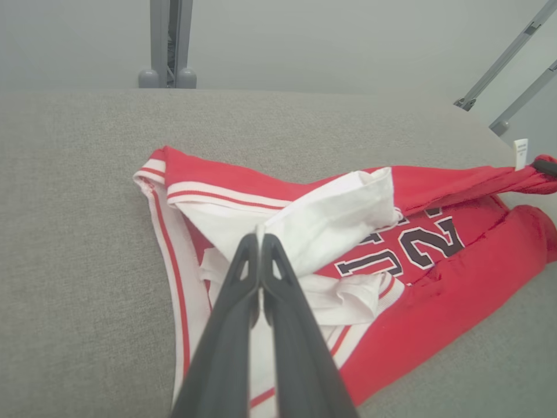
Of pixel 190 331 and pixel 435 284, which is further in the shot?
pixel 435 284

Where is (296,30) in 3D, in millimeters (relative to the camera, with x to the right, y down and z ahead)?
(38, -373, 609)

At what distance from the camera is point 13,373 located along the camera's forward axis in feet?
0.421

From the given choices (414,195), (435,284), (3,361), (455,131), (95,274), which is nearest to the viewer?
(3,361)

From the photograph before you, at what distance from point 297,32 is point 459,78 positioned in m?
0.621

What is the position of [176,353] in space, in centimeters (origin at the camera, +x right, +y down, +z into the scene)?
(-5.9, 8.4, 15.8)

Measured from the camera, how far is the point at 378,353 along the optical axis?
19.4 centimetres

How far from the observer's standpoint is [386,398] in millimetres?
190

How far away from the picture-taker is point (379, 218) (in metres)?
0.187

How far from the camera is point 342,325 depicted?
0.190 m

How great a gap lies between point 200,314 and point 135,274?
1.95 inches

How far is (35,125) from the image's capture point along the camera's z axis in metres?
0.230

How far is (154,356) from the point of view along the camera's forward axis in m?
0.154

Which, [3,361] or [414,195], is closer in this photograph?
[3,361]

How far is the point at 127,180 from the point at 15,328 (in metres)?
0.120

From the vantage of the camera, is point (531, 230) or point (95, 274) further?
point (531, 230)

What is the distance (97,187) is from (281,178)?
157mm

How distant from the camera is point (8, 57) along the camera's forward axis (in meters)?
0.428

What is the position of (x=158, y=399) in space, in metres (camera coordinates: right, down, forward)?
(-0.064, 0.102, 0.144)

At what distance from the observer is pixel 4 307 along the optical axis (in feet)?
0.468

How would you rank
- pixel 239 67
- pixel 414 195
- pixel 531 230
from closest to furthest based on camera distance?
pixel 414 195 → pixel 531 230 → pixel 239 67

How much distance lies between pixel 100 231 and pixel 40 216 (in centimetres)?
4.0

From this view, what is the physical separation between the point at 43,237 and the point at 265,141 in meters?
0.214
